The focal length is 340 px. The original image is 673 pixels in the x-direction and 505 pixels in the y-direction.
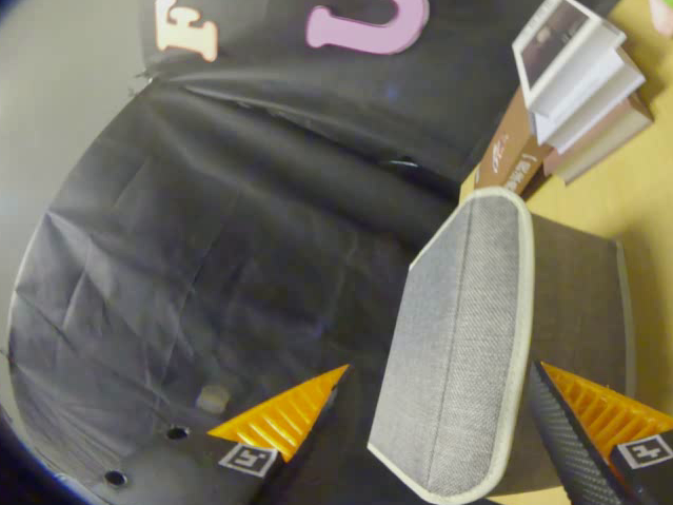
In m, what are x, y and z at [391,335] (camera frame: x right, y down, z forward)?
(0.125, 0.235, 0.822)

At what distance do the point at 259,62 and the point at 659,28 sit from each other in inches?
41.26

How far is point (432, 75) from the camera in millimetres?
771

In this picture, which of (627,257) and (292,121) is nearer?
(627,257)

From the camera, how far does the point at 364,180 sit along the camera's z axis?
99.3 centimetres

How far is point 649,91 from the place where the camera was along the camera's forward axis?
23.7cm

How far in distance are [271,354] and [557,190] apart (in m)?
0.724

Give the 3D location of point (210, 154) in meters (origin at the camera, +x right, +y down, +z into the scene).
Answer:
(-0.427, -0.340, 1.026)

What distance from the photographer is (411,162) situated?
1052 millimetres

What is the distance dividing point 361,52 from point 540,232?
2.664 feet

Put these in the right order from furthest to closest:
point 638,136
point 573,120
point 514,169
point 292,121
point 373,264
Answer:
point 292,121
point 373,264
point 514,169
point 573,120
point 638,136

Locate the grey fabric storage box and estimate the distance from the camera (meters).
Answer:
(581, 298), 0.218 meters

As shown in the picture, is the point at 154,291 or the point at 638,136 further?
the point at 154,291

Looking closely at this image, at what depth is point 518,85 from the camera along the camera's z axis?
0.683 m

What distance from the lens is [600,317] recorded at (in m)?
0.215

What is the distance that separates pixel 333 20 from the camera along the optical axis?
2.334ft

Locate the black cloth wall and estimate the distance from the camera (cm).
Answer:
(208,224), 93.3 cm

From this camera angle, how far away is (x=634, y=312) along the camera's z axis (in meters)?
0.226

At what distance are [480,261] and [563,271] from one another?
76 millimetres
